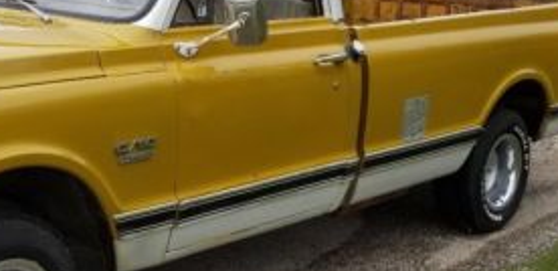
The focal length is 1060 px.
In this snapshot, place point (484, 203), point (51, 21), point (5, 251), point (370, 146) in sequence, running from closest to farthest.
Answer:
point (5, 251)
point (51, 21)
point (370, 146)
point (484, 203)

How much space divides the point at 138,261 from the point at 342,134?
1333 millimetres

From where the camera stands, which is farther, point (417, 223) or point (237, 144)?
point (417, 223)

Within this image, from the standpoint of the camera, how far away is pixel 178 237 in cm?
449

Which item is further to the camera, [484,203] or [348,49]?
[484,203]

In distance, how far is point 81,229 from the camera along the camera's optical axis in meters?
4.26

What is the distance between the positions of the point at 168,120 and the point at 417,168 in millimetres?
2001

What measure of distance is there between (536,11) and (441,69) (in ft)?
4.00

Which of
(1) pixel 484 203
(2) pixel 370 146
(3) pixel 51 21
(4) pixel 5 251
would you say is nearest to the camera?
(4) pixel 5 251

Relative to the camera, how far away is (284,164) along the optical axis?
4906 mm

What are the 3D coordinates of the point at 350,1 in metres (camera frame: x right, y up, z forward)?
(0.52, 0.99, 7.99)

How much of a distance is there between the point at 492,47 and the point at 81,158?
3070mm

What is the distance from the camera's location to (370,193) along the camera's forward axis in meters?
5.59

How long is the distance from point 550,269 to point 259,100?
210 centimetres

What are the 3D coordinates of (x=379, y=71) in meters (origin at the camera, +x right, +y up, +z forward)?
(0.49, 0.31, 5.36)

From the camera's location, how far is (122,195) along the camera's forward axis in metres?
4.13

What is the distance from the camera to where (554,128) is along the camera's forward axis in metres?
7.09

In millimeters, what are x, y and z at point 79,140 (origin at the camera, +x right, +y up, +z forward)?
(-739, -19, 3901)

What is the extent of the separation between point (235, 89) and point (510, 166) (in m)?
2.82

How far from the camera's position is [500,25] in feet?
20.9

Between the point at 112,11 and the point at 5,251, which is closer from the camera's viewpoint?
the point at 5,251

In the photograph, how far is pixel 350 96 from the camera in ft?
17.1

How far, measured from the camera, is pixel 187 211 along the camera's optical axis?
4.45m
